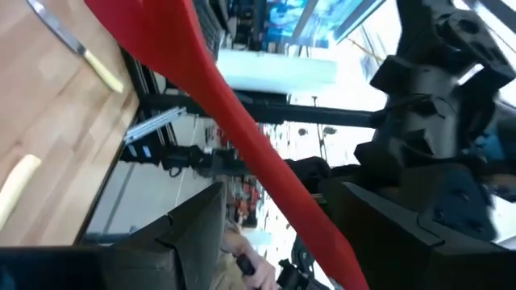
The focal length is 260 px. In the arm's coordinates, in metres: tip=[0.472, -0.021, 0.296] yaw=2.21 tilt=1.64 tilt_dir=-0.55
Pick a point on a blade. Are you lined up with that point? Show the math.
Blade: pixel (47, 17)
Where the gripper would land if lowered straight down: left of the picture
Error right in the picture ~ -0.223 m, ignoring height (the point only appears right of the landing spot because of the viewpoint)
Error up in the picture ~ -0.187 m
Picture right, in the arm's axes = (cos(yaw), sin(yaw)) = (cos(2.21), sin(2.21)) = (-0.597, 0.803)
Picture up, in the arm's axes = (-sin(yaw), cos(yaw)) = (-0.803, -0.597)
Move = error right * picture right + error up * picture up = -0.223 * (-0.597, 0.803) + (-0.187) * (-0.803, -0.597) = (0.283, -0.067) m
Goal = tip + move = (0.472, -0.021) + (0.283, -0.067) = (0.755, -0.088) m
Length of the move = sqrt(0.283**2 + (-0.067)**2) = 0.291 m
Lined up (within 0.02 m)? 0.291 >= 0.02, so no
